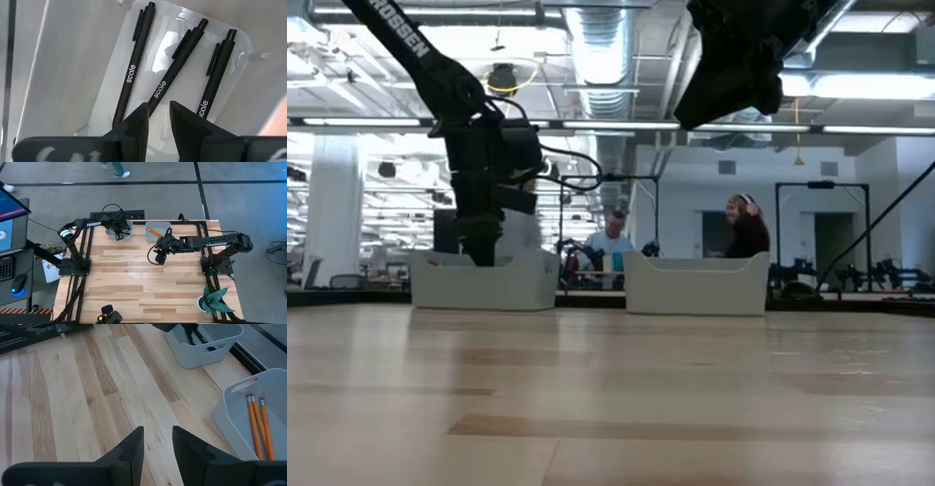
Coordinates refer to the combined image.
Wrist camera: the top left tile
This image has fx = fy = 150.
the pens seen at 130,76 lateral displacement relative to the gripper (mm; count right as positive) ... -25
gripper approach distance the pens seen at 130,76 (mm) ... 47
